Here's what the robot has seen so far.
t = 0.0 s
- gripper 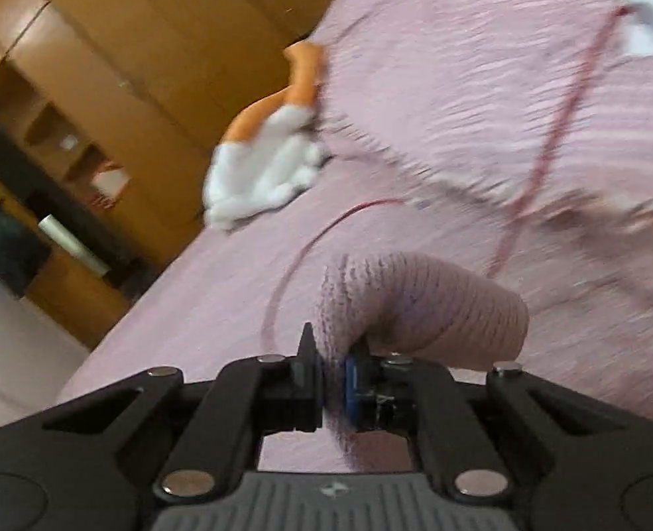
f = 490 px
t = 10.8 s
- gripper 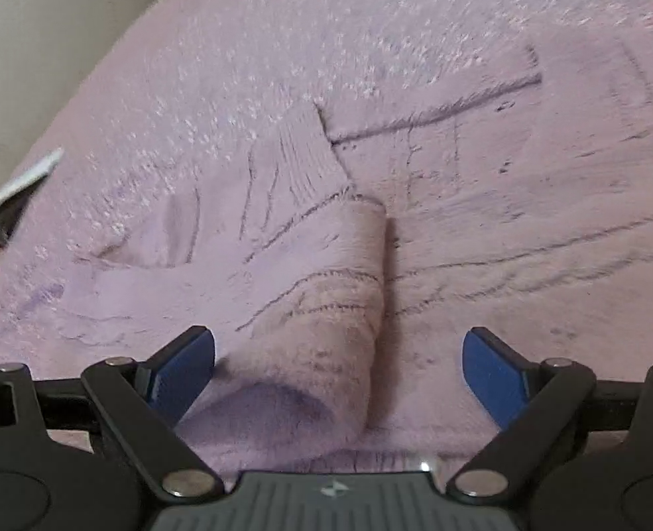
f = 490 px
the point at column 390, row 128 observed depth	27.7 cm
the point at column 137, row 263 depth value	32.9 cm
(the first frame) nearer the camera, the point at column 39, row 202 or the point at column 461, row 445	The point at column 461, row 445
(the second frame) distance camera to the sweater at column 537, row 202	19.6 cm
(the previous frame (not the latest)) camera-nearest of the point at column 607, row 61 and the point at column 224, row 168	The point at column 607, row 61
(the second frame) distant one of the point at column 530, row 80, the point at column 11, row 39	The point at column 11, row 39
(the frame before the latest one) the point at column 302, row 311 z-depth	57.8 cm
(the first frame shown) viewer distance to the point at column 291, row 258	72.8 cm
